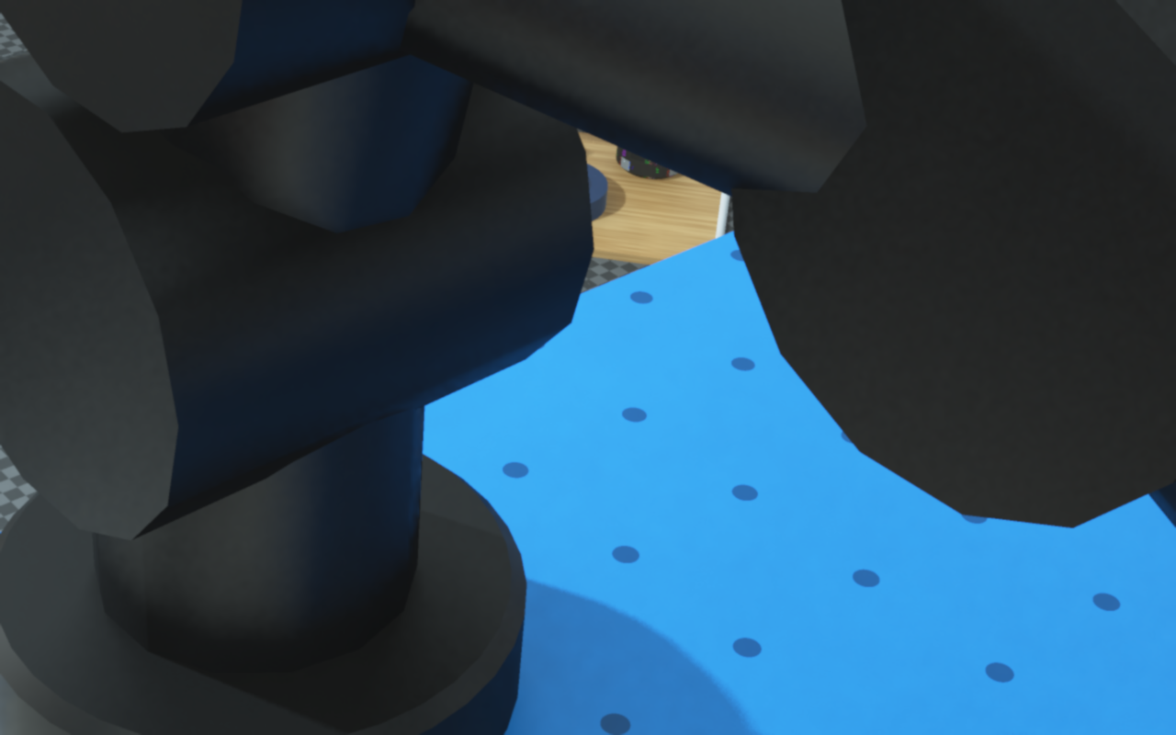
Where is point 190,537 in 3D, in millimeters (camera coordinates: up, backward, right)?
(-36, -443, -85)

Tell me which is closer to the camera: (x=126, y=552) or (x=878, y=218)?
(x=878, y=218)

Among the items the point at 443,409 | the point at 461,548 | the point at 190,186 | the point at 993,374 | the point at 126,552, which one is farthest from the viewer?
the point at 443,409

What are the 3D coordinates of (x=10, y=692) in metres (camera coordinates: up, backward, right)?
(-0.072, -0.461, -0.129)

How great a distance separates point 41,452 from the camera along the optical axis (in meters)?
0.431

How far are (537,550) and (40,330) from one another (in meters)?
0.189

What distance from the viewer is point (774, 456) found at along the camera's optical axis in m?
0.609

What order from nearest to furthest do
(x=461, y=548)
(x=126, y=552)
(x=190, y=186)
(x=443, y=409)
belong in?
(x=190, y=186), (x=126, y=552), (x=461, y=548), (x=443, y=409)

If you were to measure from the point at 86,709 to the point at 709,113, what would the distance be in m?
0.207

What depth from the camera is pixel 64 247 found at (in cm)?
39.0

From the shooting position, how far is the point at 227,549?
1.455ft

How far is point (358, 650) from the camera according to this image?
47.3 cm

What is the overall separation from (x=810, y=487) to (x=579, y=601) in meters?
0.088

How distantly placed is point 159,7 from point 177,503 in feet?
0.351

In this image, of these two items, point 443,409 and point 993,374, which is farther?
point 443,409

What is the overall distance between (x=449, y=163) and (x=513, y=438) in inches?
7.89

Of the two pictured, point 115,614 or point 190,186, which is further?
point 115,614

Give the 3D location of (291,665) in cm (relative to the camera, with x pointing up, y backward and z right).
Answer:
(-6.7, -46.4, -6.6)

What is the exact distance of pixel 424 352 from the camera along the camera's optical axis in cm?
42.5

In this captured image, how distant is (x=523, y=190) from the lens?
427 mm

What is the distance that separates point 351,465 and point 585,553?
13.7 cm

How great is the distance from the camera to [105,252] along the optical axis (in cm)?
37.9

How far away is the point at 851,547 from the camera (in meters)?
0.577
